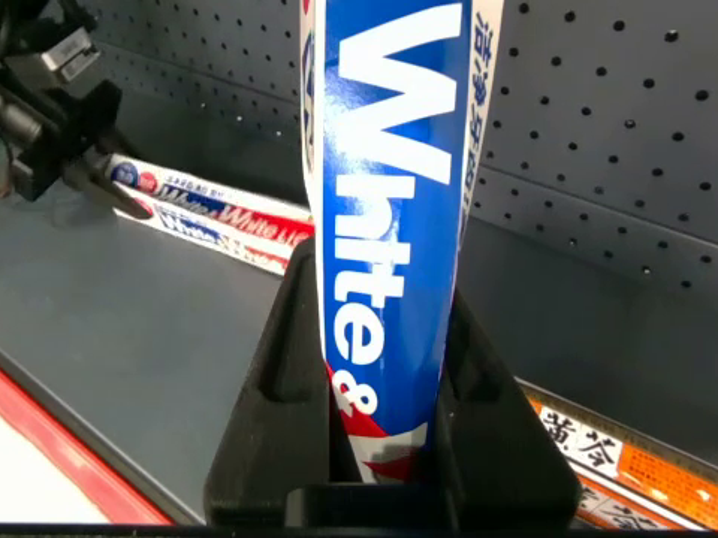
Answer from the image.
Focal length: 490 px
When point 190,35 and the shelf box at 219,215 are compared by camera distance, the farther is point 190,35.
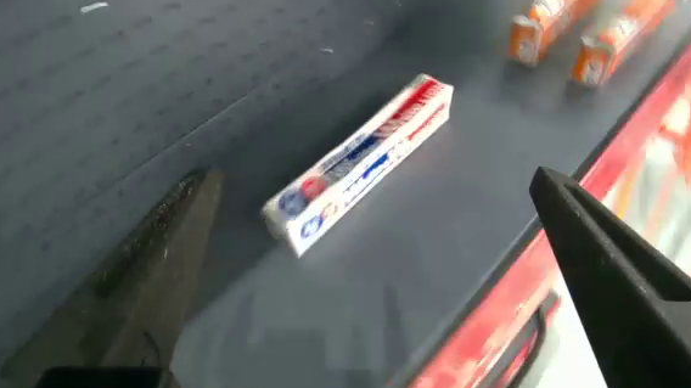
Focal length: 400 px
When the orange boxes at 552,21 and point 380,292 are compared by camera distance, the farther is the orange boxes at 552,21.
